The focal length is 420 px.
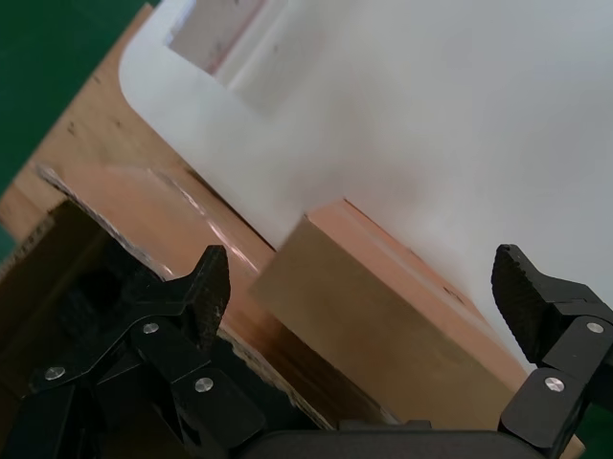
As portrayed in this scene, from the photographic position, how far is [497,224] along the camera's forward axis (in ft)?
1.29

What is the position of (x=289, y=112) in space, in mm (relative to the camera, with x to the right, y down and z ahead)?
(-16, -111, 398)

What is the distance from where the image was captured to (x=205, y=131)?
40.6 centimetres

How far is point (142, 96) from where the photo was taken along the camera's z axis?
402 mm

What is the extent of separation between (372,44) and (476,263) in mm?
231

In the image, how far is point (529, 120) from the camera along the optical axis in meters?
0.37

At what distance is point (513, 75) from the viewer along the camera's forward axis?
1.199ft

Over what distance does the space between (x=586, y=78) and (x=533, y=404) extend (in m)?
0.38

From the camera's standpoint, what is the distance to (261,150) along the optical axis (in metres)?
0.41

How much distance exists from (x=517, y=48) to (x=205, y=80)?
11.24 inches

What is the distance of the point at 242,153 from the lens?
0.41 meters

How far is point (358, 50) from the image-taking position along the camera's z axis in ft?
1.25

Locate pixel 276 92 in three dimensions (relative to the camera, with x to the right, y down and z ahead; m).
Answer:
(-0.028, -0.130, 0.396)

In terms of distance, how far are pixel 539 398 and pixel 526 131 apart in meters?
0.35

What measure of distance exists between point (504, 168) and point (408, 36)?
15.1 cm

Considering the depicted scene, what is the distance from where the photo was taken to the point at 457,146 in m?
0.39

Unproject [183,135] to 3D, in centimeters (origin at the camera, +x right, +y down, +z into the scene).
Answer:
(-11.8, -9.1, 40.7)

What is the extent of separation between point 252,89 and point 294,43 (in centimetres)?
5.7
